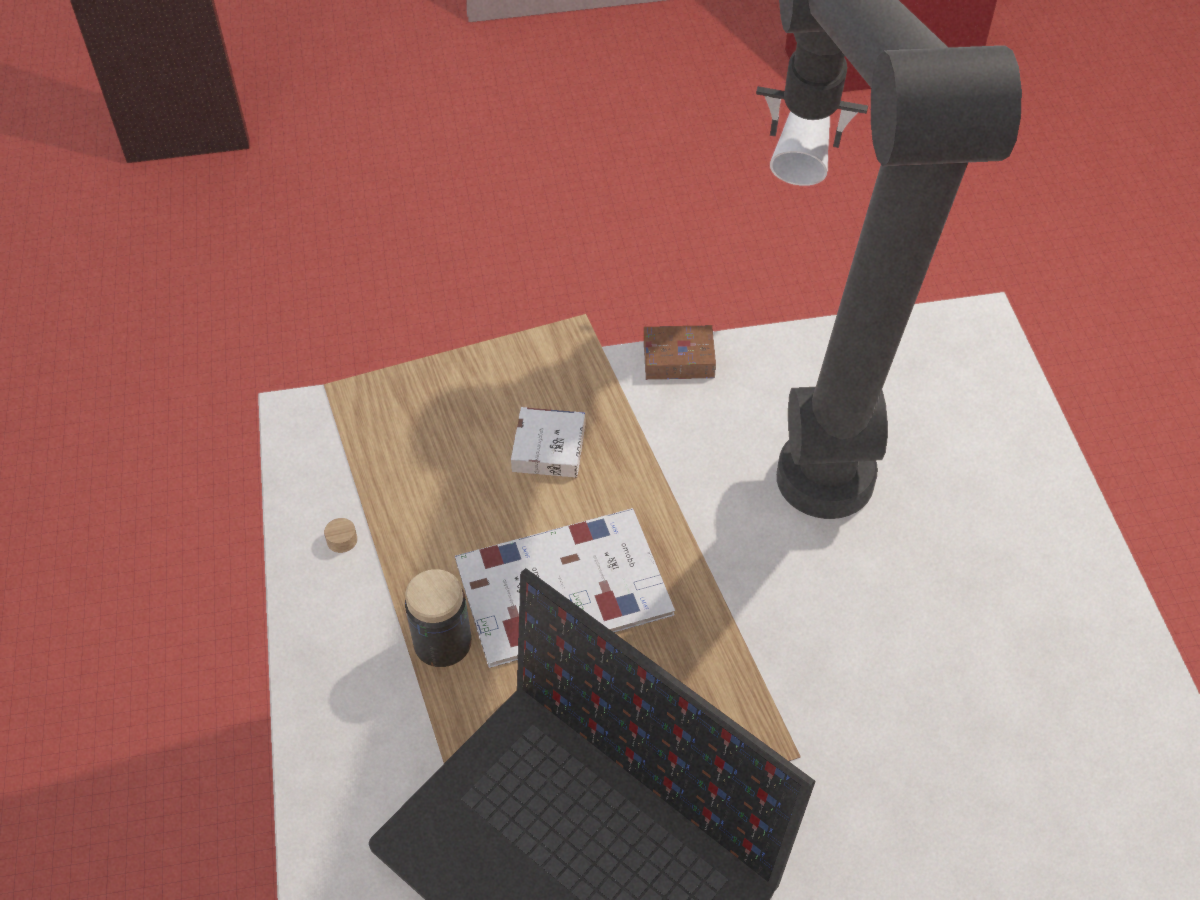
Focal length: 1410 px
Q1. distance camera the cup near (802, 151)
Measure in feet. Leave out the unit.
A1. 5.6

Q2. Measure how far the jar near (438, 618) and the book near (575, 566) are from each other. Measure in feet. Leave out the unit.
A2. 0.7

Q3. camera to the laptop near (598, 784) distance pls
Measure in feet. Leave out the unit.
A3. 4.8

Q4. how far is the cup near (802, 151) from the laptop near (598, 784) in real life
Measure in feet. Leave out the unit.
A4. 2.6

Q5. Tell me the distance from the viewpoint to the book near (575, 566). Measure in feet. Leave out the unit.
A5. 5.4

Q6. Assess if pixel (583, 676) is at a larger distance from the camera than pixel (553, 570). (yes/no)
A6. No

Q7. How far would I have to move to get from pixel (547, 791) to pixel (437, 643) in a straight line (feet)? Leave out the unit.
A7. 0.6

